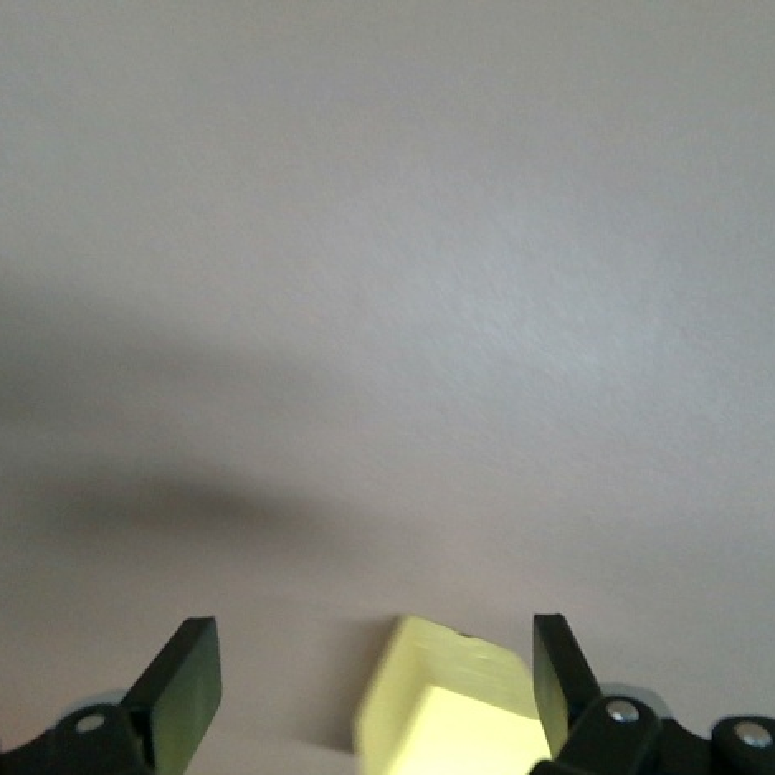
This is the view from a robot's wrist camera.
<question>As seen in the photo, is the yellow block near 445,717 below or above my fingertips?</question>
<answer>below</answer>
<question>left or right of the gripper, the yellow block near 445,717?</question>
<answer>right</answer>
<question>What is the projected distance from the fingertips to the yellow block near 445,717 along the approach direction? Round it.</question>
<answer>3 in</answer>
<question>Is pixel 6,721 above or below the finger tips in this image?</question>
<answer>below</answer>
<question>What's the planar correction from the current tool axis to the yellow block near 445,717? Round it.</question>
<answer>right 1 in and down 3 in</answer>
